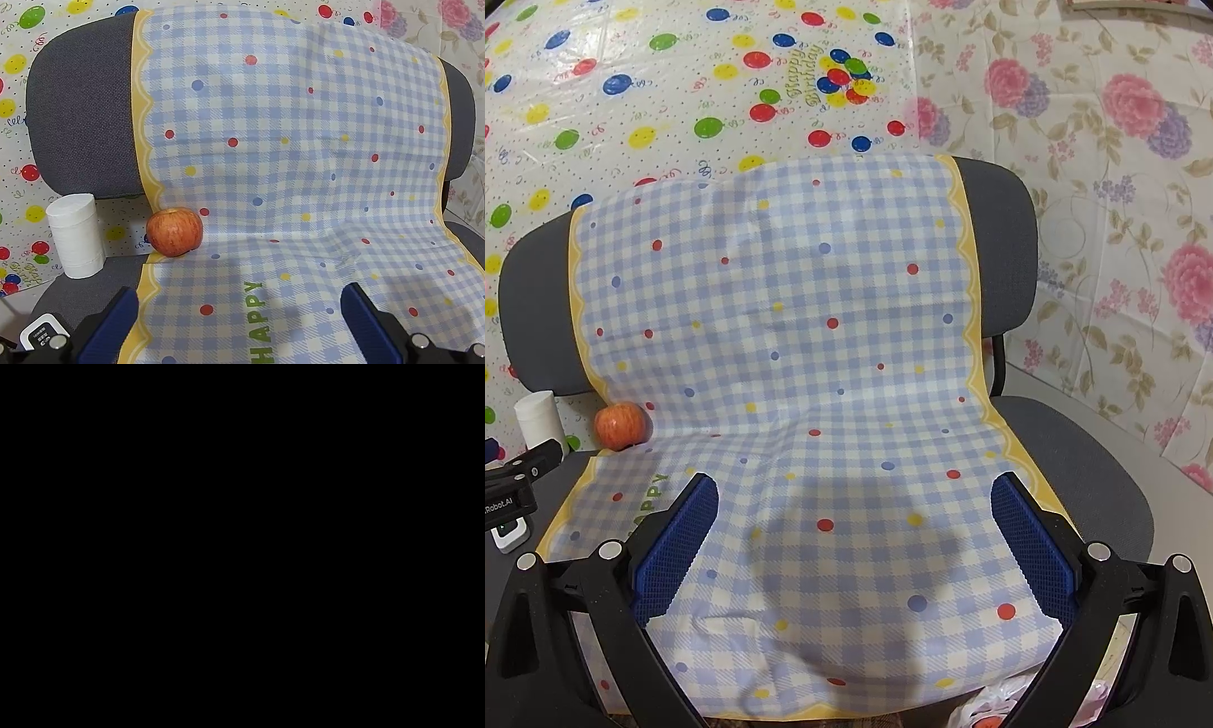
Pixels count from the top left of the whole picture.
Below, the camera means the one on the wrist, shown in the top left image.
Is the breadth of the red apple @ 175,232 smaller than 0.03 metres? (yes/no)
No.
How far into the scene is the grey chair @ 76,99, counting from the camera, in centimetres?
Approx. 26.2 centimetres.
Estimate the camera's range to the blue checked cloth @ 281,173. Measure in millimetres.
Approx. 356 millimetres.
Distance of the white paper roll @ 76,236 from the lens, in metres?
Approx. 0.279 metres.
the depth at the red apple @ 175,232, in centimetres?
Approx. 33.0 centimetres.
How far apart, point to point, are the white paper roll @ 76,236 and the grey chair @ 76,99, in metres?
Approx. 0.186 metres.
